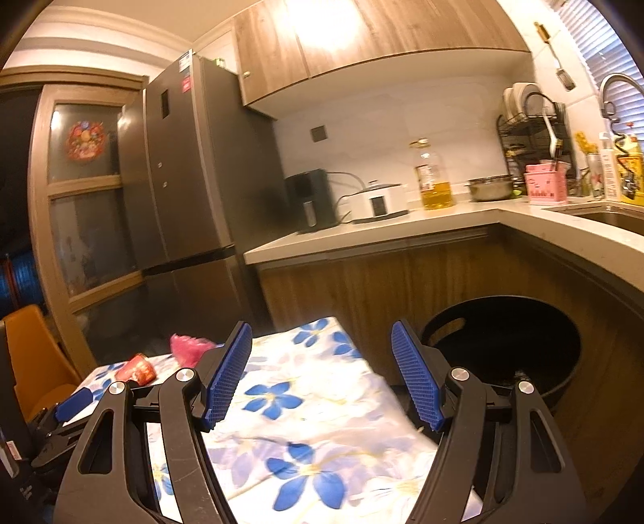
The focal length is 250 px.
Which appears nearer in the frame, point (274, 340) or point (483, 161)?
point (274, 340)

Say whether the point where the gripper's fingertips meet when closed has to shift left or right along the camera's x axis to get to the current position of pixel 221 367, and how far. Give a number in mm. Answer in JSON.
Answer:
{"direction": "left", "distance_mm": 39}

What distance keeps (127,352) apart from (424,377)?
155.1 centimetres

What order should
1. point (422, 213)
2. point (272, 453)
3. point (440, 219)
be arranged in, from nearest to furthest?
point (272, 453), point (440, 219), point (422, 213)

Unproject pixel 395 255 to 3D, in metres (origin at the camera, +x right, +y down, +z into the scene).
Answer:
(0.261, -0.028, 0.836)

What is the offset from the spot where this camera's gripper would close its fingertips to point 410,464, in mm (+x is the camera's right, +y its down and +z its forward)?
(91, 169, 50)

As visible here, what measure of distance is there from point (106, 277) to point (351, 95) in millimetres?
1739

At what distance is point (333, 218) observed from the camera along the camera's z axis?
1235 mm

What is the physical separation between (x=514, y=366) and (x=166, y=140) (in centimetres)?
135.0

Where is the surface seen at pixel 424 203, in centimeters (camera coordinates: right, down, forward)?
(49.0, -28.5, 108.2)

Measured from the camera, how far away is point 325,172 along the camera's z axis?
1.242 m

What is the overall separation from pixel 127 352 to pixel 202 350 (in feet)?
3.790

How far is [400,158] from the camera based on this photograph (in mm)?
1227

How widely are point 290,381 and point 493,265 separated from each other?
2.515ft

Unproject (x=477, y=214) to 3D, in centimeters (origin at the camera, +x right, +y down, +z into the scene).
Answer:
(51.7, -16.2, 68.8)

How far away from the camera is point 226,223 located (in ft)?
3.044

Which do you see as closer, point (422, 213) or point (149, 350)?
point (422, 213)

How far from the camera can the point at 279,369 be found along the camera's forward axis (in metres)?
0.431

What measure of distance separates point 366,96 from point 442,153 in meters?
0.545

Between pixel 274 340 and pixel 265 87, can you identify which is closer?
pixel 274 340

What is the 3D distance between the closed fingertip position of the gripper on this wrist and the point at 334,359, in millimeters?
322

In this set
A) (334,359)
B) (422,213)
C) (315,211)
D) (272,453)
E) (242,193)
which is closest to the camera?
(272,453)

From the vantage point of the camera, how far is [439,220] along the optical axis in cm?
74.4

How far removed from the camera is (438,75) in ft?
3.196

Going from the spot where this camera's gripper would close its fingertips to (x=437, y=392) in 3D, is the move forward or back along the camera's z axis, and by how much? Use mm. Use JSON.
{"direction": "back", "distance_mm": 61}

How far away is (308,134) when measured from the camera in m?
1.345

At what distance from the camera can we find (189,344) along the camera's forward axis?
1.257 feet
